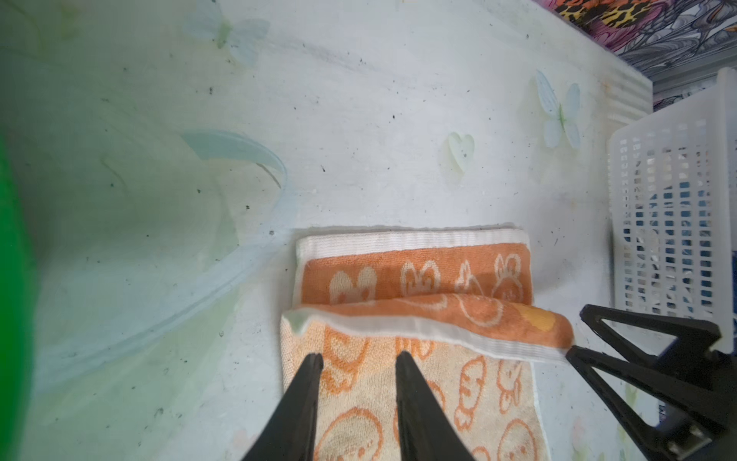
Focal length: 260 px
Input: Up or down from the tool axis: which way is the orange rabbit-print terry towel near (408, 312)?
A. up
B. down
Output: B.
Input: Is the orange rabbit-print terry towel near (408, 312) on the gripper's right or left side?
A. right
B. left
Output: A.
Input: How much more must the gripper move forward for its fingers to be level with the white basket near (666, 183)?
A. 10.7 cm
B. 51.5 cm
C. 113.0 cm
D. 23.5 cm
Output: D.
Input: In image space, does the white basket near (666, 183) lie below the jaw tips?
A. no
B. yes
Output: A.
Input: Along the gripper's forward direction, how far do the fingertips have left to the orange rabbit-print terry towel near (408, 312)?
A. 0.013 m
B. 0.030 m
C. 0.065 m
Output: C.
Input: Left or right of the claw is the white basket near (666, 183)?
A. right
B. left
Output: A.
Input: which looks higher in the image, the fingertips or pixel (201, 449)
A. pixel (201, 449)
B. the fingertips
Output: B.
